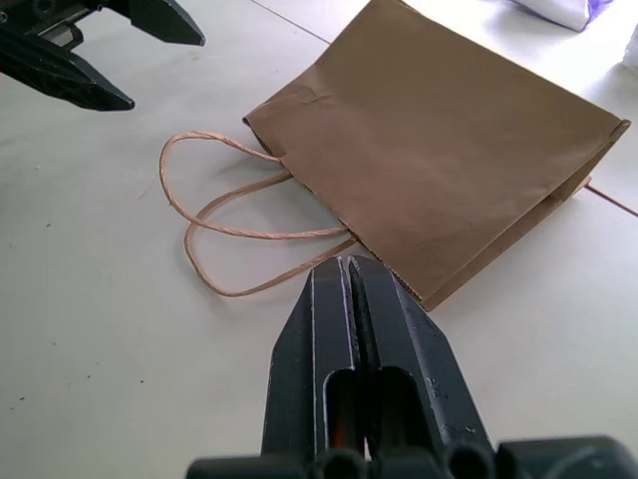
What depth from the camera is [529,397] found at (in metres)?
0.180

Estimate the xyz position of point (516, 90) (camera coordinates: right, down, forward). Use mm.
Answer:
(115, -86, 222)

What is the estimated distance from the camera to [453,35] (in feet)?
0.815

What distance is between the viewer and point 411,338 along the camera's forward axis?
66mm

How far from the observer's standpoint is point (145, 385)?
196mm

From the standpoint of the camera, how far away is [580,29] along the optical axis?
1.174 ft

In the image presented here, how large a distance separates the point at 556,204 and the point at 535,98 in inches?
2.63

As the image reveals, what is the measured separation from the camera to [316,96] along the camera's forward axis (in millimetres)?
284

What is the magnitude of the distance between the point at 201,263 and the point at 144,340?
53mm

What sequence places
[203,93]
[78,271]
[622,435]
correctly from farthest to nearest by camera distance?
1. [203,93]
2. [78,271]
3. [622,435]

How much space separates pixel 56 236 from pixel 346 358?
260 millimetres

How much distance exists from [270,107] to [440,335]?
0.250 m

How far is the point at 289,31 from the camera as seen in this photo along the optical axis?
396mm

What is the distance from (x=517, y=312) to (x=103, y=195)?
0.893 feet

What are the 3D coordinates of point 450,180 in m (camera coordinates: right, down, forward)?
(0.077, -0.034, 0.222)

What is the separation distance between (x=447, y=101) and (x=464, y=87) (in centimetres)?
1.2

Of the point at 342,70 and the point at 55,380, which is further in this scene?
the point at 342,70

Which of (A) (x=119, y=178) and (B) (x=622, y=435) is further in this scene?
(A) (x=119, y=178)

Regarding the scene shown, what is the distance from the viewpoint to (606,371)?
7.35 inches

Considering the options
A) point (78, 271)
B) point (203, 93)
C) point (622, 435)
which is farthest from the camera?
point (203, 93)

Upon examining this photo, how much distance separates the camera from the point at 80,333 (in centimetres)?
21.4

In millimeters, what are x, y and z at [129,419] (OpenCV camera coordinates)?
(-89, 86, 187)
